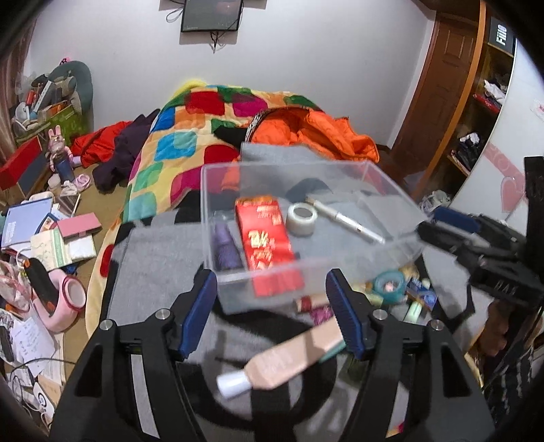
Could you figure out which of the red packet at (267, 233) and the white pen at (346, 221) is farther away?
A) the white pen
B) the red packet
A
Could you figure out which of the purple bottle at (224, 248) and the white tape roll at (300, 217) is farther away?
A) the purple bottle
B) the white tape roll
B
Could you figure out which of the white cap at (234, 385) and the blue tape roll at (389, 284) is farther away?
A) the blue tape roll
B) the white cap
A
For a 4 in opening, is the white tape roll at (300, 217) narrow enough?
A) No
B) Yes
B
